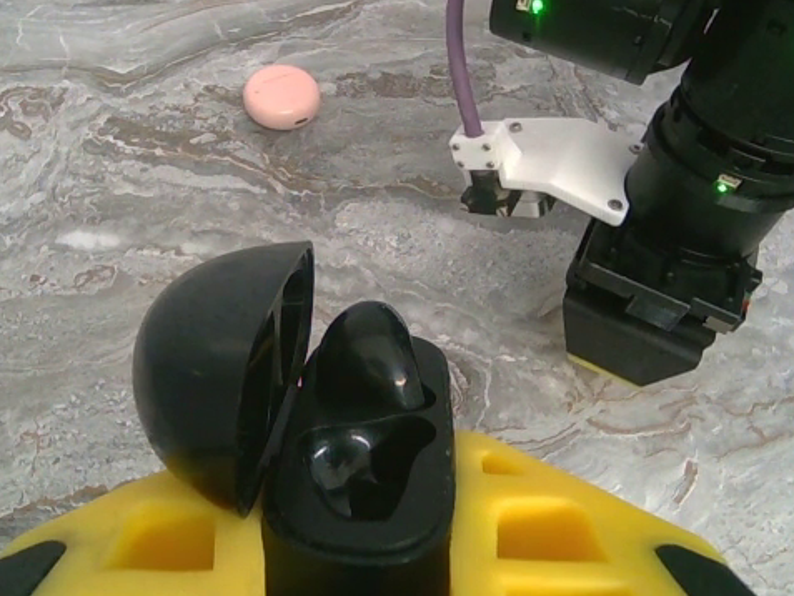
**Question:** Starting at the camera, which would the arm touch after the longer straight move, the small pink disc at (282, 95) or the lid at (218, 358)?
**Answer:** the small pink disc

**Question:** Suppose both were swapped for identical balls at the same spots. Which ball would appear tinier, the lid at (218, 358) or the small pink disc at (282, 95)?
**Answer:** the small pink disc

